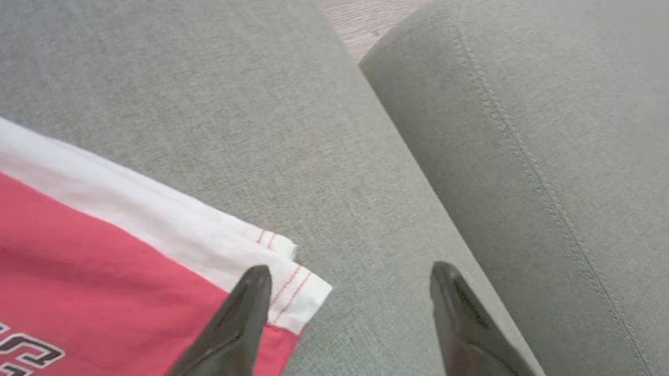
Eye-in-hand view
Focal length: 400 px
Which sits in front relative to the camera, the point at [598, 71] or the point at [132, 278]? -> point at [132, 278]
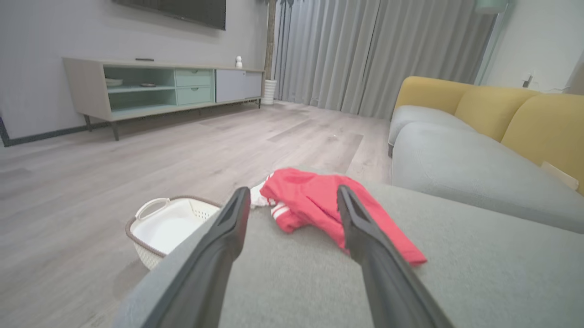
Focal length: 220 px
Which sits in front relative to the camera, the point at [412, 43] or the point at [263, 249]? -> point at [263, 249]
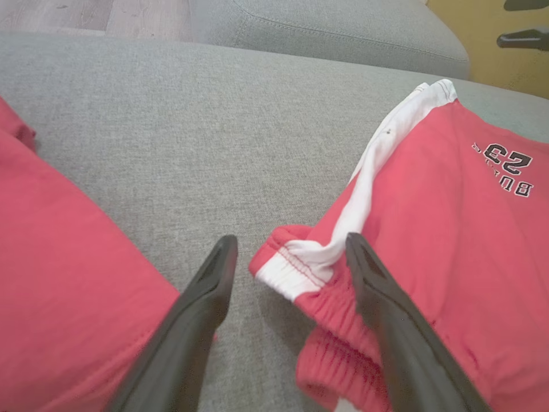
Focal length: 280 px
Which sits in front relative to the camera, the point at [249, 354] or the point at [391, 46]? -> point at [249, 354]
